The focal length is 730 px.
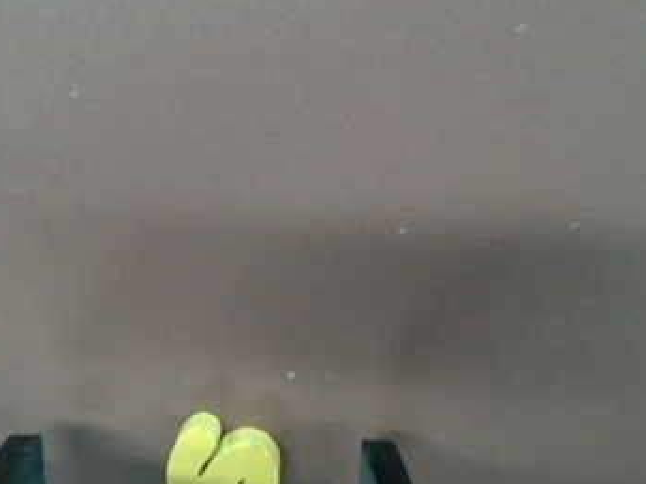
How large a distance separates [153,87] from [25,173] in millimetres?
34

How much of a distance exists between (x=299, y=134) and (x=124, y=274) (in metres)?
0.049

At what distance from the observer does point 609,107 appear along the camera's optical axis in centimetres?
15.1

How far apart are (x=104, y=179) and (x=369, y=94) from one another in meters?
0.059

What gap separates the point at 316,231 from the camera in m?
0.155

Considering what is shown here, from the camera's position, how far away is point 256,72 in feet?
0.486

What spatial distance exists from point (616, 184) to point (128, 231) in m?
0.103

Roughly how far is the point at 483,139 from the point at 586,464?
0.076 m

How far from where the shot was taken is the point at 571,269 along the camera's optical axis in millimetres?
158

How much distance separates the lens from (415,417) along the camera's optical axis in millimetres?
165

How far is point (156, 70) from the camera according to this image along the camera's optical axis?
0.147m

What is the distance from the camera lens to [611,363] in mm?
163

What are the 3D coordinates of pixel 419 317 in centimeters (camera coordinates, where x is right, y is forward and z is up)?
(2.0, 16.0, -1.6)

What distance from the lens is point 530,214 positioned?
15.6 centimetres

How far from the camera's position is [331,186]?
0.153 metres

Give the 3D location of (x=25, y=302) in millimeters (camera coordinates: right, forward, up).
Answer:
(-67, 158, -14)

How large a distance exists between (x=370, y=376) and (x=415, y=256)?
0.029m

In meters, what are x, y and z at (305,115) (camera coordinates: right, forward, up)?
(-0.004, 0.150, 0.026)
